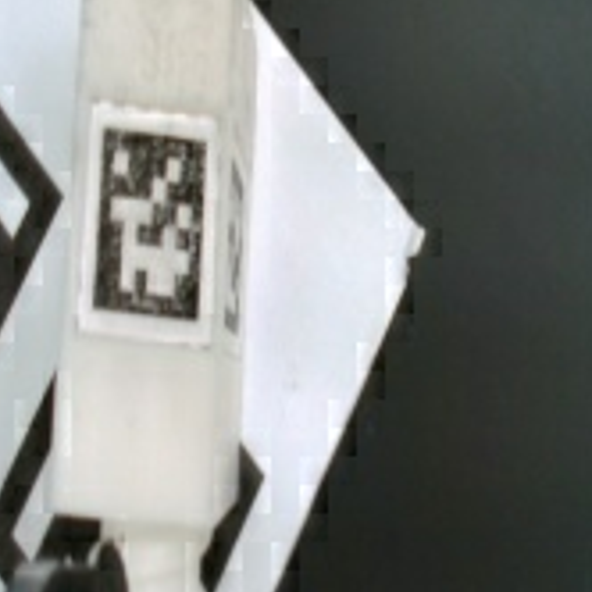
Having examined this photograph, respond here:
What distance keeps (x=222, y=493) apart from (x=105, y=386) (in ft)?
0.086

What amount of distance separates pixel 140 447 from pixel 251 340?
36 millimetres

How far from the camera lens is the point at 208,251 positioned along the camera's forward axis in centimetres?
11.2

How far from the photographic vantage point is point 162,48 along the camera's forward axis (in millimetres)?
115

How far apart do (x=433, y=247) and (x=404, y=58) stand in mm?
28

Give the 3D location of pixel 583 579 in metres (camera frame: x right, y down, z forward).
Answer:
(0.069, 0.039, 0.132)

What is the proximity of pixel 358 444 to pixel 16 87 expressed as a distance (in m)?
0.100

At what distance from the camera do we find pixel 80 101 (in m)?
0.116

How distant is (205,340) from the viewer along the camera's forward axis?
111 mm

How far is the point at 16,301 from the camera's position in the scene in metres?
0.144

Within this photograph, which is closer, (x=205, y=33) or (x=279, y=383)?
(x=205, y=33)

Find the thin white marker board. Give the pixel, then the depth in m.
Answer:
(315, 308), 0.140 m

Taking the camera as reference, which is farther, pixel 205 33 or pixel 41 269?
pixel 41 269

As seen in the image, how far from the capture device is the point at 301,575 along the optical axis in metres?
0.136

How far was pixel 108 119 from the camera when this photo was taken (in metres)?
0.115

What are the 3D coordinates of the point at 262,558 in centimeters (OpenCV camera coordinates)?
(-0.8, 3.6, 13.7)

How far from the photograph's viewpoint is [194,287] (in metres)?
0.112
